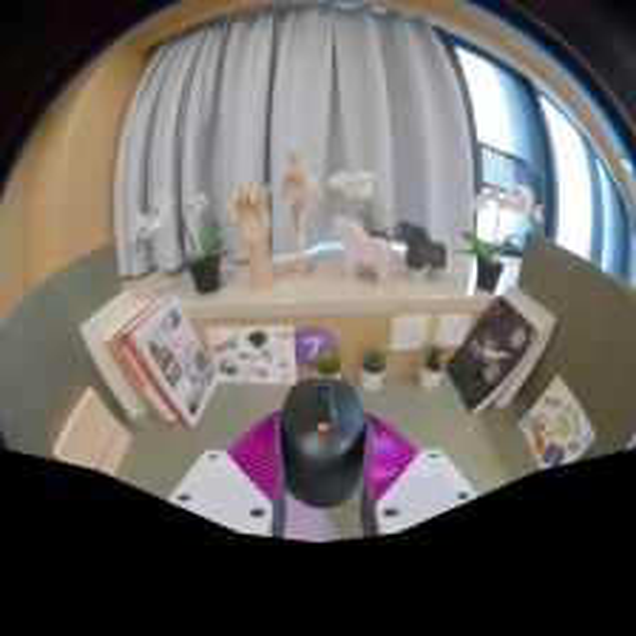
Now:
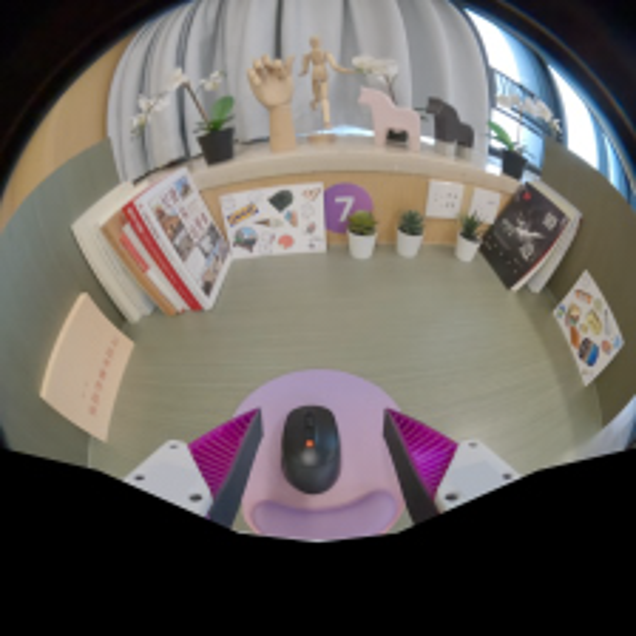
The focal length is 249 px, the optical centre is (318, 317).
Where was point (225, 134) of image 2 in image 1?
[212, 266]
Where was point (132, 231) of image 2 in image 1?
[130, 354]
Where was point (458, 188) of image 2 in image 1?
[423, 320]
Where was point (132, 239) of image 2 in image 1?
[130, 360]
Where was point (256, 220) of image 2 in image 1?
[237, 352]
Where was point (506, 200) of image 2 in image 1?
[476, 319]
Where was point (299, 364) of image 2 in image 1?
hidden
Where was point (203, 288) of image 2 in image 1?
[189, 409]
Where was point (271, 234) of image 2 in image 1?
[249, 366]
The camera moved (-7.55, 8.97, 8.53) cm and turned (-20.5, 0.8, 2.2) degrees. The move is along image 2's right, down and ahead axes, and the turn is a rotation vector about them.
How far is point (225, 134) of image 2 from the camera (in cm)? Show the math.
Same point in image 1: (212, 266)
Lens distortion: too large to triangulate
Estimated depth ≈ 39.1 cm
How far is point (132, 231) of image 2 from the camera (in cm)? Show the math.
Same point in image 1: (130, 354)
Lens distortion: too large to triangulate
Estimated depth ≈ 29.5 cm
